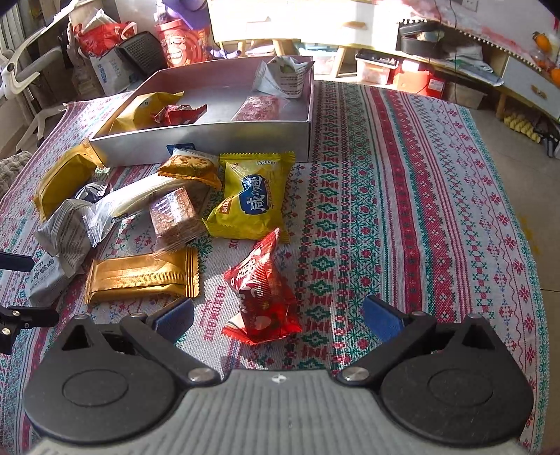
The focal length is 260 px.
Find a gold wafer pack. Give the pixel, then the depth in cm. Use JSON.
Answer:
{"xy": [140, 277], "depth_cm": 16.9}

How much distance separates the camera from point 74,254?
0.599 feet

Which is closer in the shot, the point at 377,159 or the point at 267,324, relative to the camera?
the point at 267,324

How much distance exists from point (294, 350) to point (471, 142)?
13.29 inches

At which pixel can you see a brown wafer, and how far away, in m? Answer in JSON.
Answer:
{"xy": [175, 218], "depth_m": 0.184}

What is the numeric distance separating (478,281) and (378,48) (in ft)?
3.508

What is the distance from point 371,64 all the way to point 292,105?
3.030ft

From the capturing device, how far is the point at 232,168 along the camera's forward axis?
19.9cm

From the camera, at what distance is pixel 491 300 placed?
151 millimetres

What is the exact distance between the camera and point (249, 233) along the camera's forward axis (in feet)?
0.585

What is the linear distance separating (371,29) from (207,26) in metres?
0.772

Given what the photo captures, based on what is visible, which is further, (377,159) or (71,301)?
(377,159)

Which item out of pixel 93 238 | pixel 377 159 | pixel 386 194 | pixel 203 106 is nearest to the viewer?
pixel 93 238

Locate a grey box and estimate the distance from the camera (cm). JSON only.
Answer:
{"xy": [209, 138], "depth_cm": 22.2}

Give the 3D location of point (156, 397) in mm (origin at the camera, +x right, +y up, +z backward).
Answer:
(-26, -34, -44)

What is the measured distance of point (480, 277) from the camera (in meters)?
0.163

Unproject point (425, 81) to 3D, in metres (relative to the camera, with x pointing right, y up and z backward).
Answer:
(0.641, 0.677, -0.845)

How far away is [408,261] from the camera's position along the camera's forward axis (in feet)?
0.578

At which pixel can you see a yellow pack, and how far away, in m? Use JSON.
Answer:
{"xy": [252, 199], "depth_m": 0.179}

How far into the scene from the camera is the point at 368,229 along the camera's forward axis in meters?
0.195

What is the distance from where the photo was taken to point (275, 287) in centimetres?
14.1

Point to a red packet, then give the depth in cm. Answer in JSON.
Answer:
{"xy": [261, 290], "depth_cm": 13.9}
